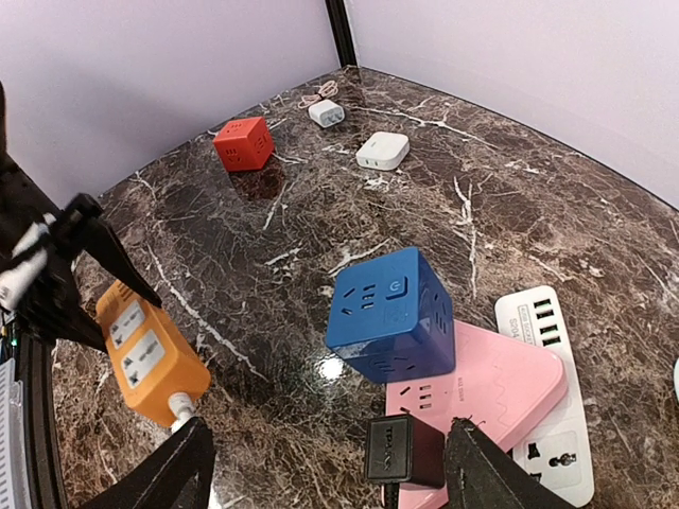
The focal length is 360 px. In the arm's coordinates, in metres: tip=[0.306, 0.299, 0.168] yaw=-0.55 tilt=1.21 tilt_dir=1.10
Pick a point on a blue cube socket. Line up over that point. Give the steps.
Blue cube socket: pixel (392, 312)
Spot straight below the gripper: (365, 477)
Error right in the image ~ 0.020 m
Error up in the image ~ 0.083 m
Image right, in the arm's axes = (cos(yaw), sin(yaw)) = (cos(-0.55), sin(-0.55)) = (0.853, -0.523)
Image up, in the arm's axes = (-sin(yaw), cos(yaw)) = (0.523, 0.853)
Move = error right * image right + error up * image up = 0.020 * (0.853, -0.523) + 0.083 * (0.523, 0.853) = (0.060, 0.060) m
Goal = tip + move = (0.306, 0.299) + (0.060, 0.060) = (0.366, 0.359) m
Distance to move = sqrt(0.060**2 + 0.060**2) = 0.085 m
Lined up already (within 0.02 m)? 0.085 >= 0.02, so no
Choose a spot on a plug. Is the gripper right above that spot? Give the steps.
Plug: pixel (403, 451)
Spot straight below the gripper: (365, 477)
Error right in the image ~ 0.018 m
Error up in the image ~ 0.010 m
Image right, in the arm's axes = (cos(yaw), sin(yaw)) = (cos(-0.55), sin(-0.55)) = (0.853, -0.523)
Image up, in the arm's axes = (-sin(yaw), cos(yaw)) = (0.523, 0.853)
Move = error right * image right + error up * image up = 0.018 * (0.853, -0.523) + 0.010 * (0.523, 0.853) = (0.021, -0.001) m
Goal = tip + move = (0.306, 0.299) + (0.021, -0.001) = (0.327, 0.298) m
Distance to move = sqrt(0.021**2 + (-0.001)**2) = 0.021 m
Lined up (within 0.02 m)? 0.021 >= 0.02, so no
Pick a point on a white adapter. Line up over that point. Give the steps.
White adapter: pixel (382, 152)
Spot straight below the gripper: (365, 477)
Error right in the image ~ 0.036 m
Error up in the image ~ 0.367 m
Image right, in the arm's axes = (cos(yaw), sin(yaw)) = (cos(-0.55), sin(-0.55)) = (0.853, -0.523)
Image up, in the arm's axes = (-sin(yaw), cos(yaw)) = (0.523, 0.853)
Move = error right * image right + error up * image up = 0.036 * (0.853, -0.523) + 0.367 * (0.523, 0.853) = (0.223, 0.294) m
Goal = tip + move = (0.306, 0.299) + (0.223, 0.294) = (0.529, 0.593) m
Distance to move = sqrt(0.223**2 + 0.294**2) = 0.369 m
Lined up already (within 0.02 m)? 0.369 >= 0.02, so no
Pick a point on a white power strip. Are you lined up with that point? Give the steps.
White power strip: pixel (562, 457)
Spot straight below the gripper: (365, 477)
Error right in the image ~ 0.114 m
Error up in the image ~ -0.003 m
Image right, in the arm's axes = (cos(yaw), sin(yaw)) = (cos(-0.55), sin(-0.55)) = (0.853, -0.523)
Image up, in the arm's axes = (-sin(yaw), cos(yaw)) = (0.523, 0.853)
Move = error right * image right + error up * image up = 0.114 * (0.853, -0.523) + (-0.003) * (0.523, 0.853) = (0.096, -0.062) m
Goal = tip + move = (0.306, 0.299) + (0.096, -0.062) = (0.402, 0.237) m
Distance to move = sqrt(0.096**2 + (-0.062)**2) = 0.114 m
Lined up (within 0.02 m)? 0.114 >= 0.02, so no
